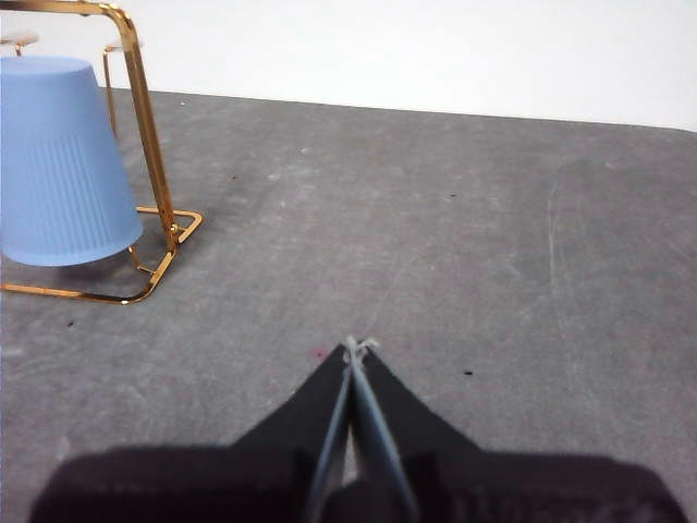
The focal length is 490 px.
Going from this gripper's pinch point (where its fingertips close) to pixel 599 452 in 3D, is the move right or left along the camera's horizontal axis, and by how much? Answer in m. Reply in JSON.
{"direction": "right", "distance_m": 0.122}

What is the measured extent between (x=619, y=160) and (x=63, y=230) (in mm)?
571

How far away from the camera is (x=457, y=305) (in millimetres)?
342

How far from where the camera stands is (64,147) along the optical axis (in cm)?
27.0

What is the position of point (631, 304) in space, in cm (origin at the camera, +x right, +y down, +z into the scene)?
(19.4, 3.2, 35.0)

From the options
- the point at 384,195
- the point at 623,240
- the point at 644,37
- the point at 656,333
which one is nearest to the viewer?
the point at 656,333

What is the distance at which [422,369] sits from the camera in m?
0.290

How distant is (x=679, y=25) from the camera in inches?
25.00

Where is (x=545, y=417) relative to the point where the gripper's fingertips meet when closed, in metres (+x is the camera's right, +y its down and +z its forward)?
(0.101, 0.059, 0.131)

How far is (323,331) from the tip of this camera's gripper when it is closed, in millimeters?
183

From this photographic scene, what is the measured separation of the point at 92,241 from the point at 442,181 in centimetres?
33.8

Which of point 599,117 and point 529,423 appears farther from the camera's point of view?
point 599,117

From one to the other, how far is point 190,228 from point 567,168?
0.411 metres

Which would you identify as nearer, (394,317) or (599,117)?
(394,317)

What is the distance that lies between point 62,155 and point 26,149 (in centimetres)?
1.7

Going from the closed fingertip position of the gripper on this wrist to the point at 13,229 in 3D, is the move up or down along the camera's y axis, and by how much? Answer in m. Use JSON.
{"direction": "up", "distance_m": 0.044}

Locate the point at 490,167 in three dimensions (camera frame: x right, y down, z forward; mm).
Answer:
(150, -104, 553)

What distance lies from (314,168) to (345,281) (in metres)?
0.209

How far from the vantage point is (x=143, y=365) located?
28.4 cm

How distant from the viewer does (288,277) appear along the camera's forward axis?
361 millimetres

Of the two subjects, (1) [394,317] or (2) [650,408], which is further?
(1) [394,317]

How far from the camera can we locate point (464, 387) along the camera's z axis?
0.280m

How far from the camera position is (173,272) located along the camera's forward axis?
1.179 feet

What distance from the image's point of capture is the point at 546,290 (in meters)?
0.361

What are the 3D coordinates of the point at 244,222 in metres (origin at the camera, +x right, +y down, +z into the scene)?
(-0.098, -0.032, 0.426)

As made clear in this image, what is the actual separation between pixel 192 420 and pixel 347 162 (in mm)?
356

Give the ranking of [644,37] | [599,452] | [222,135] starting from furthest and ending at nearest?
[644,37] → [222,135] → [599,452]
